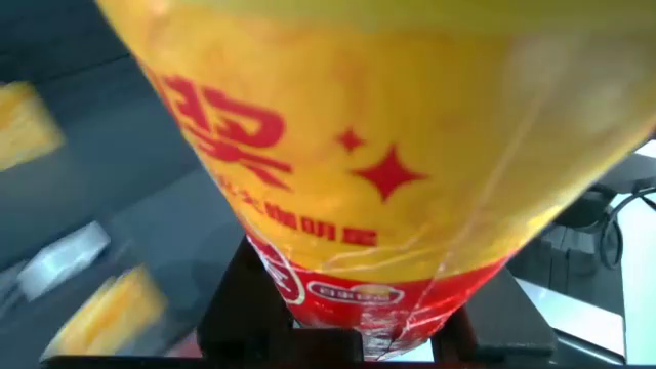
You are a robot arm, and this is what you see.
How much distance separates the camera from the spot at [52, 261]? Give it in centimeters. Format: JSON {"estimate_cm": 25.0}
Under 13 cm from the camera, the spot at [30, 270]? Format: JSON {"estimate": false}
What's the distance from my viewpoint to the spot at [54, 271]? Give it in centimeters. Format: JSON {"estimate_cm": 24.7}
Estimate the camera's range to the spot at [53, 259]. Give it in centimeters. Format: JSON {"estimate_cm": 25.2}
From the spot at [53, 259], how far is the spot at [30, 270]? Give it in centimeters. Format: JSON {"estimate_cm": 1.5}
